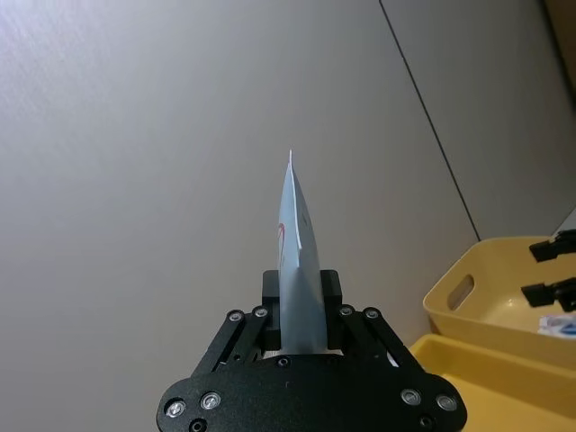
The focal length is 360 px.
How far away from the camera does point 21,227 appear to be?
0.307 m

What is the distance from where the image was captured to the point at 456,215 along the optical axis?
592mm

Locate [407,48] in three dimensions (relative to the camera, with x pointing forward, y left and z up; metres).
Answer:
(0.549, -0.187, 0.264)

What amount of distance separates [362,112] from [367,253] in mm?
198

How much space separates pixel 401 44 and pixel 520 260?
0.396 meters

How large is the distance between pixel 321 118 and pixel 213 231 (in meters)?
0.208

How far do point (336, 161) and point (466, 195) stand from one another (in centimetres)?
27.8

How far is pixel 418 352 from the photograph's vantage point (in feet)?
1.683

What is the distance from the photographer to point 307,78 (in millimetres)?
458

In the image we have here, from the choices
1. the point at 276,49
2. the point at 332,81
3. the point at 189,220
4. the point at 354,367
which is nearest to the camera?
the point at 354,367

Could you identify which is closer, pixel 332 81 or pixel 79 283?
pixel 79 283

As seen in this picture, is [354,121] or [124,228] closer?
[124,228]

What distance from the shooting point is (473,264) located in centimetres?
59.9

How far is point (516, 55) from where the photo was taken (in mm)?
690

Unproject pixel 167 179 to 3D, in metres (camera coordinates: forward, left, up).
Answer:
(0.370, 0.125, 0.040)

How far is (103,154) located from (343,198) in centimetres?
29.1

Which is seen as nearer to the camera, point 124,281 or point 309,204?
point 124,281

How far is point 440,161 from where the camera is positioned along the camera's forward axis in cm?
57.7

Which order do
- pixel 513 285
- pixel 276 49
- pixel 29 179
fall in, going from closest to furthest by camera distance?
pixel 29 179
pixel 276 49
pixel 513 285

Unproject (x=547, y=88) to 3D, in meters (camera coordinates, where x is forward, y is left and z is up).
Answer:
(0.740, -0.550, 0.272)

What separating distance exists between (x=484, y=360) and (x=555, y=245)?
0.190 metres

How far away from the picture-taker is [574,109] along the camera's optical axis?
0.790 meters

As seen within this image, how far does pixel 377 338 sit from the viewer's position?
0.145 metres
